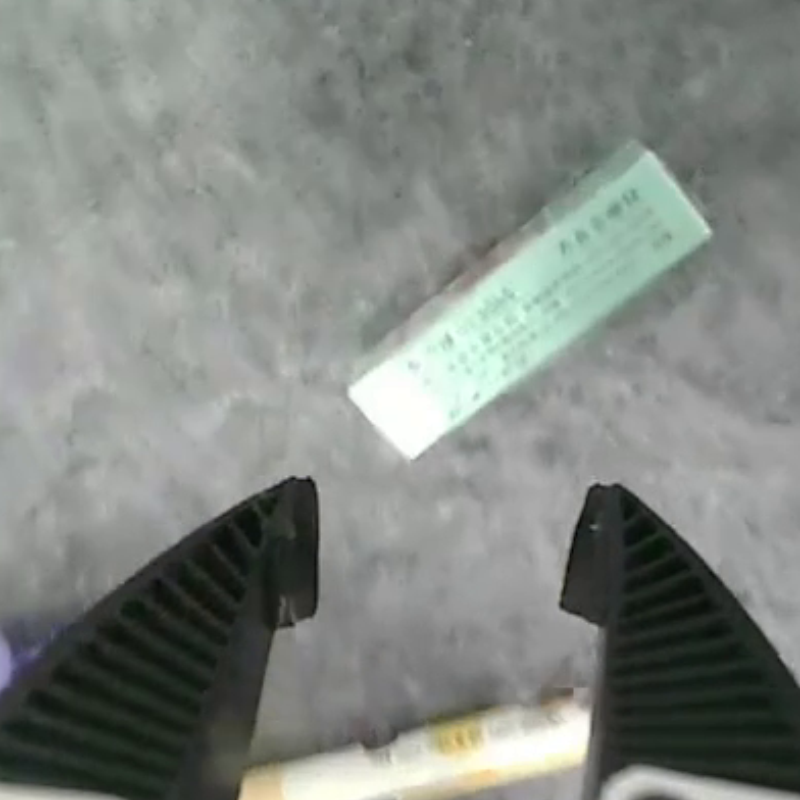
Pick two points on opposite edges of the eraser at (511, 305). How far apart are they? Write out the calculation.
Real size ≈ 6.0 cm
Opposite edges: (366, 417), (676, 181)
Size in pixels = √((676 − 366)² + (417 − 181)²) = 390 px
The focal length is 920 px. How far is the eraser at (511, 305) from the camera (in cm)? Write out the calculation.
Depth = focal length × real size / size in pixels = 920 × 6.0 / 390 = 14.2 cm
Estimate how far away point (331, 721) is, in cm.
18.4
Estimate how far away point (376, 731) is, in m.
0.183
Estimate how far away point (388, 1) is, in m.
0.149
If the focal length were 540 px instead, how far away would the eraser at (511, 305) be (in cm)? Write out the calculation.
Depth = focal length × real size / size in pixels = 540 × 6.0 / 390 = 8.3 cm
